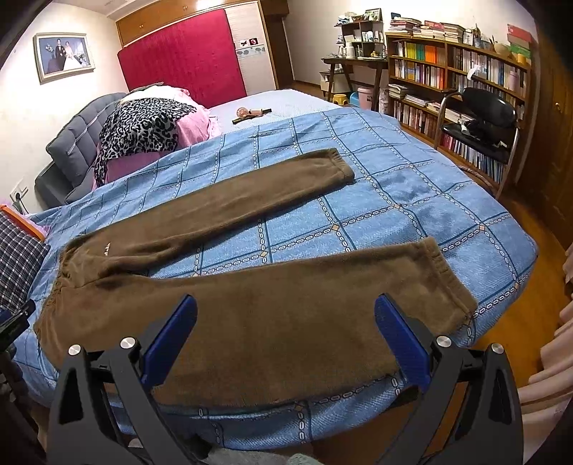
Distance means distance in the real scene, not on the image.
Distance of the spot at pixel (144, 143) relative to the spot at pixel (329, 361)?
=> 124.3 cm
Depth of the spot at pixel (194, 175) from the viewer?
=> 63.0 cm
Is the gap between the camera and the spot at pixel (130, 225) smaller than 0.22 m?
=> Nope
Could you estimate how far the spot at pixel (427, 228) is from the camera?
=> 31.7 cm
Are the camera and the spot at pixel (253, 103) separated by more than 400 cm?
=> Nope
